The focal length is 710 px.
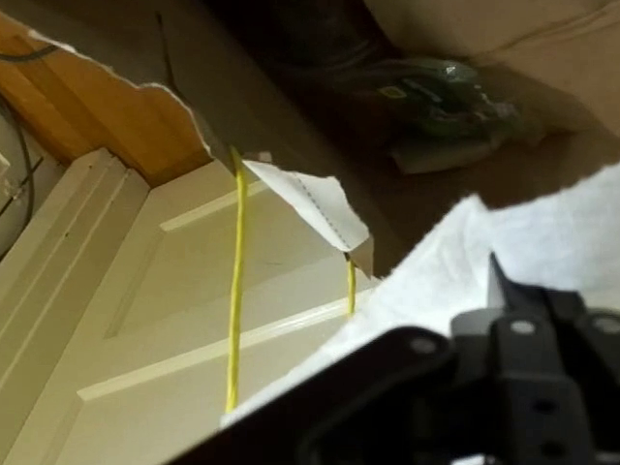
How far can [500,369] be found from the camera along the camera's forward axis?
10.7cm

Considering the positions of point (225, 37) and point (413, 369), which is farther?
point (225, 37)

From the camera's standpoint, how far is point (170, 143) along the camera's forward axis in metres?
1.518

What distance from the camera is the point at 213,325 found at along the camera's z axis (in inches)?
41.33

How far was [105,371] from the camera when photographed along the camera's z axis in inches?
44.12

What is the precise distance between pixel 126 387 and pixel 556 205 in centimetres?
98.4

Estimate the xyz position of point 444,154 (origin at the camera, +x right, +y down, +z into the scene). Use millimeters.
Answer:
(92, -54, 481)

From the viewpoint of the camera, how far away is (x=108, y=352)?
1.160m

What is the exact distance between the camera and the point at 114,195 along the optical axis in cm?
151.3

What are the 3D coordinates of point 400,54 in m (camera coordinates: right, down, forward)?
(0.050, -0.097, 0.384)

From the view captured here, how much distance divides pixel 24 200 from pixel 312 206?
1.318m

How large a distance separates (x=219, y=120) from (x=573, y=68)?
21.3 centimetres

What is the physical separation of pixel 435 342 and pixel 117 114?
1459 mm

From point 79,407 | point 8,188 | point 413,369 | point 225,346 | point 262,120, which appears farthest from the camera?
point 8,188

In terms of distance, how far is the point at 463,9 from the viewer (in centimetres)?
35.3

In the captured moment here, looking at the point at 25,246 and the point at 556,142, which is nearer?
the point at 556,142

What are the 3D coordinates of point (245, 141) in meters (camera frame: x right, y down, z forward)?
(-0.024, -0.034, 0.274)

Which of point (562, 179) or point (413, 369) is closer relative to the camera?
point (413, 369)

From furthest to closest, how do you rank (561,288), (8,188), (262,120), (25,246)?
(8,188) → (25,246) → (262,120) → (561,288)

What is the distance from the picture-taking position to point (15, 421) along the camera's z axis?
44.54 inches

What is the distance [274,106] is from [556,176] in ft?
0.728

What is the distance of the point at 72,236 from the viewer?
4.540 feet

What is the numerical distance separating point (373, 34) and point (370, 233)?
138 millimetres
